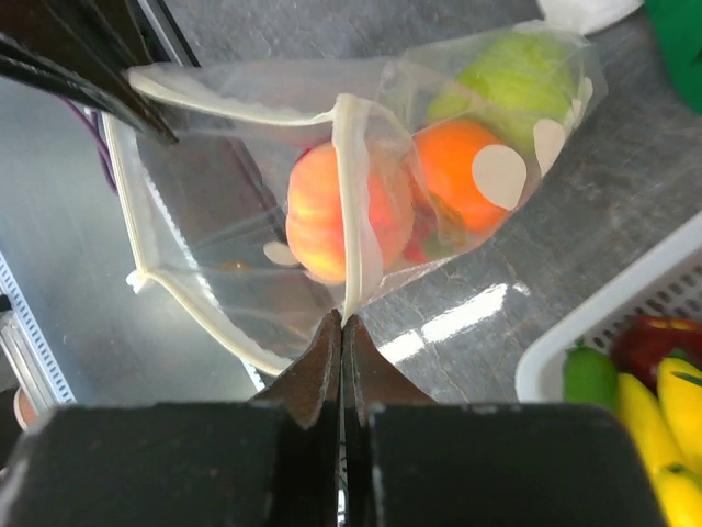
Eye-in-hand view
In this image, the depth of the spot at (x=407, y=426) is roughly 1.3 inches.
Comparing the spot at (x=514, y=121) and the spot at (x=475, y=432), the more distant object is the spot at (x=514, y=121).
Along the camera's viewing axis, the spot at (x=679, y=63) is 11.1 inches out.
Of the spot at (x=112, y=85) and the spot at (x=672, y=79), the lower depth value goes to the spot at (x=112, y=85).
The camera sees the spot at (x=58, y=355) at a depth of 25.9 inches.
